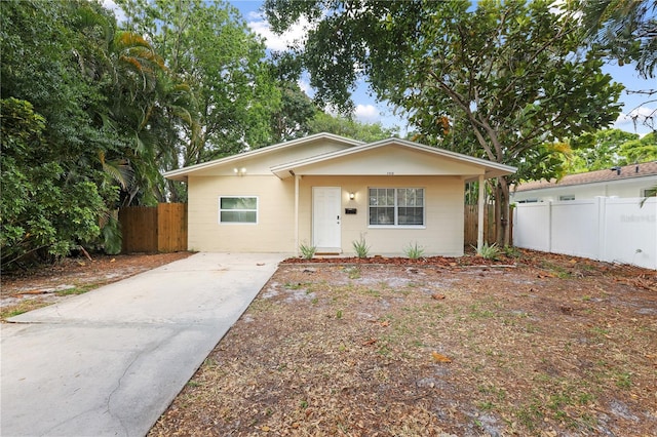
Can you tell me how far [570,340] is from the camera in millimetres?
3400

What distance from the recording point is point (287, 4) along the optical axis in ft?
19.8

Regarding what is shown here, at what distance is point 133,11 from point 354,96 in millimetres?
12451

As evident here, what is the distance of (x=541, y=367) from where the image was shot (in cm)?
280

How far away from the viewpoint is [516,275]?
688cm

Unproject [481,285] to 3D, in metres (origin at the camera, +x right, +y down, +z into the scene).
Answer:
(2.92, 1.28, 5.91)

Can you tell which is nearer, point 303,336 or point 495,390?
point 495,390

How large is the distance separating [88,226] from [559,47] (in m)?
12.9

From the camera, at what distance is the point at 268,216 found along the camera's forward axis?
1030cm

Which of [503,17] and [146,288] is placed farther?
[503,17]

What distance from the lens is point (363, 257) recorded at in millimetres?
8891

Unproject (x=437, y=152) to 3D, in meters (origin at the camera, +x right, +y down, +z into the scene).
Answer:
(3.02, -1.83, 8.57)

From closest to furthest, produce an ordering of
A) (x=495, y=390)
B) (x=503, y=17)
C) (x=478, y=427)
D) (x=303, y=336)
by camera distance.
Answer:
(x=478, y=427), (x=495, y=390), (x=303, y=336), (x=503, y=17)

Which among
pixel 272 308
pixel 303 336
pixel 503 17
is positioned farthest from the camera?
pixel 503 17

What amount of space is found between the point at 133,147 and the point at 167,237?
3134 mm

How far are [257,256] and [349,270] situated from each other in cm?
332

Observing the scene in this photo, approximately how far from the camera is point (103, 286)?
18.9 feet

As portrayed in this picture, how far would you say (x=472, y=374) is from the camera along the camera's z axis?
2.66 meters

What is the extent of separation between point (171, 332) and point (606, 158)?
36.6 metres

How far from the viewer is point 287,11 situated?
609 centimetres

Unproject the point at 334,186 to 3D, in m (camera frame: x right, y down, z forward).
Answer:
(0.18, -1.04, 9.96)

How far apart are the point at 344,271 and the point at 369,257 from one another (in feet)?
5.86

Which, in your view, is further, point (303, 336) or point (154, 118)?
point (154, 118)
